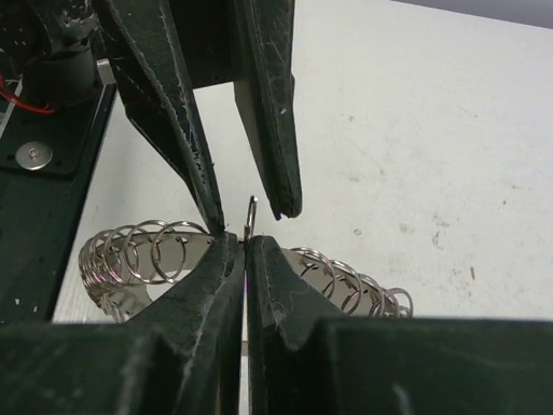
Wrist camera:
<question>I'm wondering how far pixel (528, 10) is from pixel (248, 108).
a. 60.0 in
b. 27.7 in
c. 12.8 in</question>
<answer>b</answer>
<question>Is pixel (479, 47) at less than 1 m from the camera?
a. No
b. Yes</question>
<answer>b</answer>
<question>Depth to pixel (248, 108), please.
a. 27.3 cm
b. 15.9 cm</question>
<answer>b</answer>
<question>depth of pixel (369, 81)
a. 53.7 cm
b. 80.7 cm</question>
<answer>a</answer>
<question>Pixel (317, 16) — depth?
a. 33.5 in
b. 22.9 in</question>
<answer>b</answer>
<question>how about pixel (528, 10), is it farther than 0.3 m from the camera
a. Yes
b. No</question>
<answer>a</answer>
